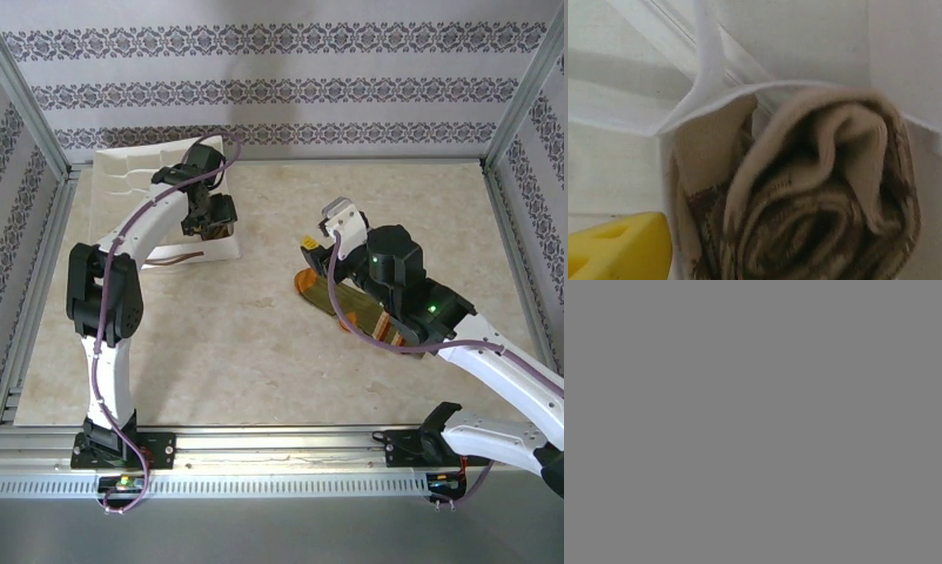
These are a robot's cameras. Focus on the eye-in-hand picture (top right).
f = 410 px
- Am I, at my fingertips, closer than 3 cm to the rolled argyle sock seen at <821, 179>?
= Yes.
